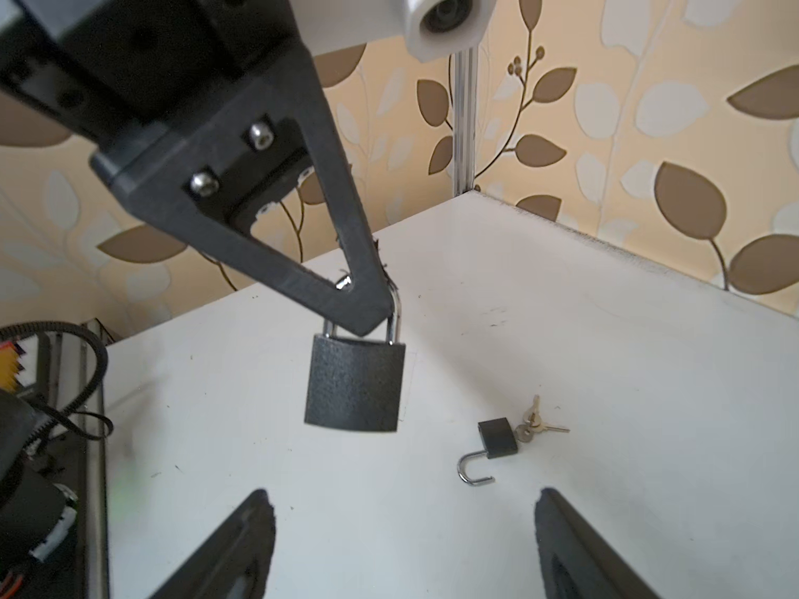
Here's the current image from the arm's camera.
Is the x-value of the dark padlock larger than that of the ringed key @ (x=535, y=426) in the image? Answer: No
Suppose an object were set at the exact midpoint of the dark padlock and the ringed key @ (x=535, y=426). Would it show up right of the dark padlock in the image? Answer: Yes
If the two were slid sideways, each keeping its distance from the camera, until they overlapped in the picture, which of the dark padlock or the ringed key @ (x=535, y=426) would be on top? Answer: The dark padlock
